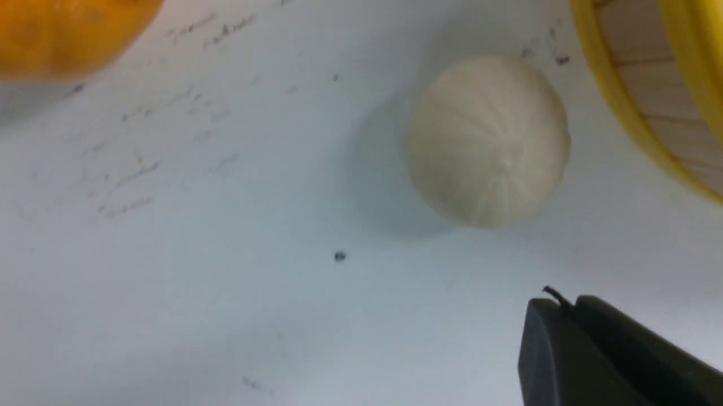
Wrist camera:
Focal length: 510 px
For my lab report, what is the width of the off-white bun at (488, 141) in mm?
50mm
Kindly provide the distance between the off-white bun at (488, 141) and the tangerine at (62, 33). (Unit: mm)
115mm
